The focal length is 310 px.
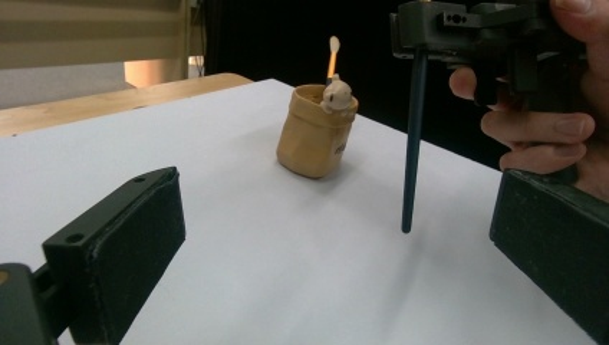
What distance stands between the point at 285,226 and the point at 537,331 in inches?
7.99

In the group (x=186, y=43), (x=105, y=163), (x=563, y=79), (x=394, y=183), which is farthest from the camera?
(x=186, y=43)

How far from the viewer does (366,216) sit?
296mm

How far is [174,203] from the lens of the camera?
0.086m

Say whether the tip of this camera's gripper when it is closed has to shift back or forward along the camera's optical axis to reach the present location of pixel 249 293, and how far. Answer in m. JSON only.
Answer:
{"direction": "forward", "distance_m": 0.087}

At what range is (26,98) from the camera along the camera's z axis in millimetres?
1702

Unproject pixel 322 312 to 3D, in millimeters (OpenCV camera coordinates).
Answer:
(12, 91, 201)

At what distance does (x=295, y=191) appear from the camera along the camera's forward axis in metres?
0.305

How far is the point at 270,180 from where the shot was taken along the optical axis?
31.2cm

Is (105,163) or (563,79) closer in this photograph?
(563,79)

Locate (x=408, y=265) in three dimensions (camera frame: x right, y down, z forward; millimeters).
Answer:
(85, 76, 254)

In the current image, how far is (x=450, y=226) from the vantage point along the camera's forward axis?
12.28 inches

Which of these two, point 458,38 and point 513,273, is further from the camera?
point 513,273

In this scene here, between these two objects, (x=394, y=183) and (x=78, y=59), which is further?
(x=78, y=59)

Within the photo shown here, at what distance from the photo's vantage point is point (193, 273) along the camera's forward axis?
0.669 ft

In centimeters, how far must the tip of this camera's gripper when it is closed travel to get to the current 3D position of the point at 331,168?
21.9

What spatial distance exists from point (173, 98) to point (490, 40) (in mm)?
432

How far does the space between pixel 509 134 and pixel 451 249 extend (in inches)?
4.85

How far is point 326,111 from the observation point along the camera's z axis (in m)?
0.292

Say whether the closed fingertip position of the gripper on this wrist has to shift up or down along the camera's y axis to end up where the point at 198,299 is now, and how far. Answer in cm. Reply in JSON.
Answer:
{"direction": "down", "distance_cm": 7.1}

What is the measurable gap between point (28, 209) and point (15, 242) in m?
0.033

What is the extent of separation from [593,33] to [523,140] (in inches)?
2.56

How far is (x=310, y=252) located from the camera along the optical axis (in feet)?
0.800

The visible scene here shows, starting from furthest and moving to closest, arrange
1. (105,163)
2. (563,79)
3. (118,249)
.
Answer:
(105,163) > (563,79) > (118,249)

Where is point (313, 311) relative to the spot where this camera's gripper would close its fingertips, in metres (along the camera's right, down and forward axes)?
(-0.003, 0.082, 0.087)

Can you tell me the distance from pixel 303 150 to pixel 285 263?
125 millimetres

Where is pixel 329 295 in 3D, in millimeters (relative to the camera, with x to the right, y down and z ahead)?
(17, 84, 214)
